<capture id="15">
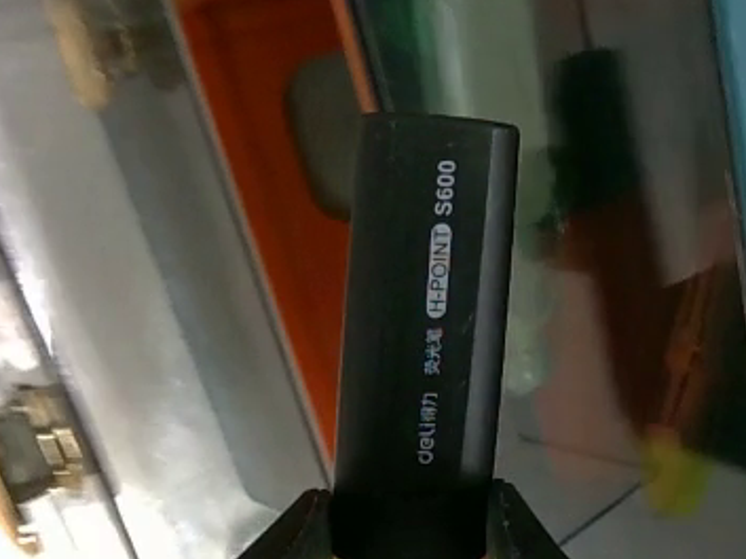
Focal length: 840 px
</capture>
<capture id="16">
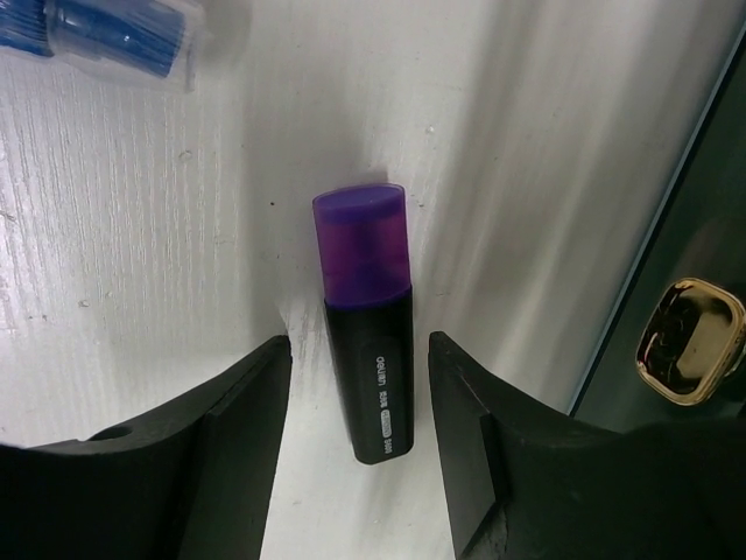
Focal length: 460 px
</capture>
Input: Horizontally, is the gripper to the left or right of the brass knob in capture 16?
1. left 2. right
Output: 1
